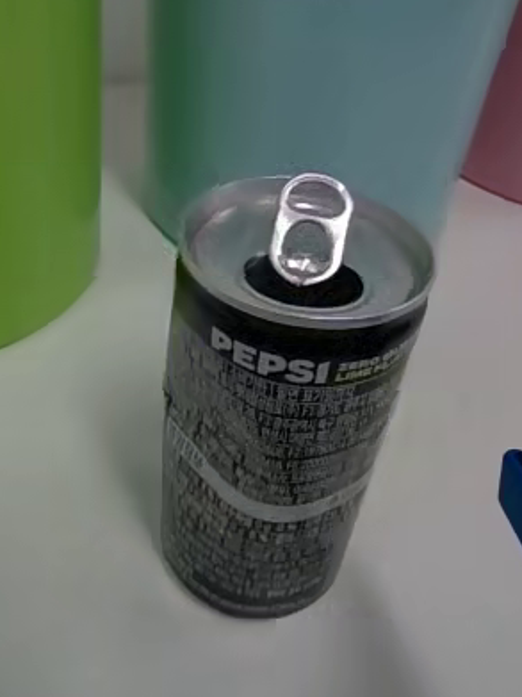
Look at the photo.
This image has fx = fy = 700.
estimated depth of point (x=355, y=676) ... 18.0 centimeters.
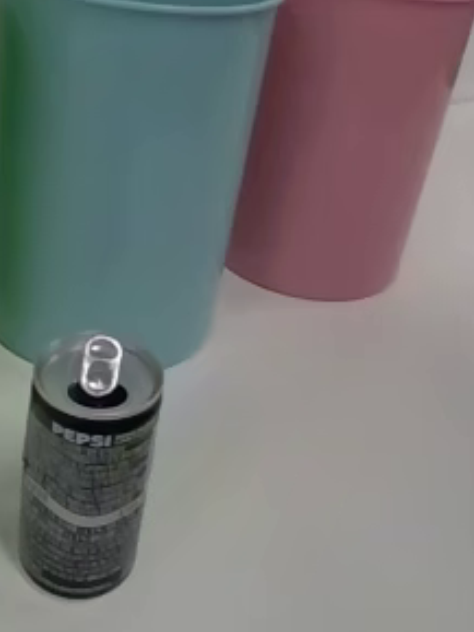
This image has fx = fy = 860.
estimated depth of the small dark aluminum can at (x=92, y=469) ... 34.1 centimeters.
